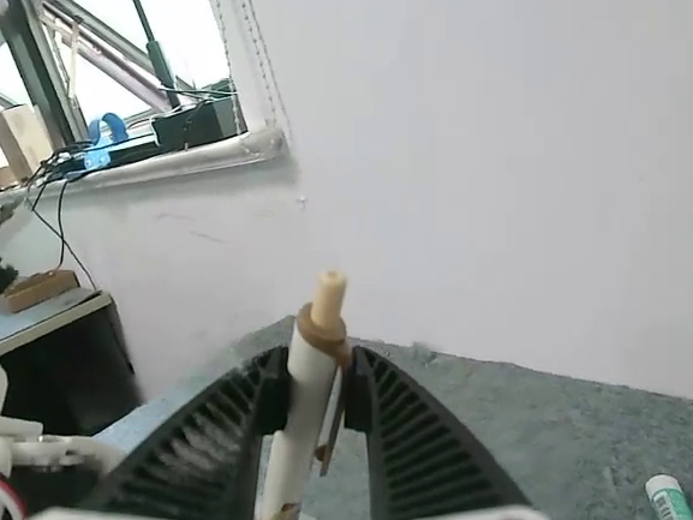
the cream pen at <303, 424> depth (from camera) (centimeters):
13
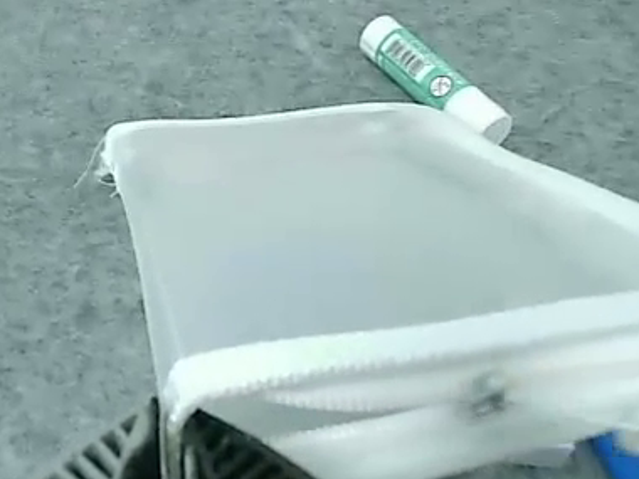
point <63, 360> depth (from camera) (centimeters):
27
